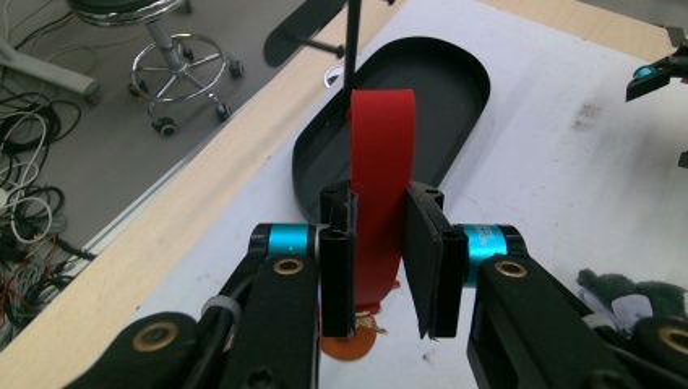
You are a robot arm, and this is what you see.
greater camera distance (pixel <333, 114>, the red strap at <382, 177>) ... pixel <333, 114>
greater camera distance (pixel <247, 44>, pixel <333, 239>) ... pixel <247, 44>
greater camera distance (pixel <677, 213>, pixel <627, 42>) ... pixel <627, 42>
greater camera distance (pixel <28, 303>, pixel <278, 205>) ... pixel <28, 303>
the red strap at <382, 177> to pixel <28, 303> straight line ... 122 cm
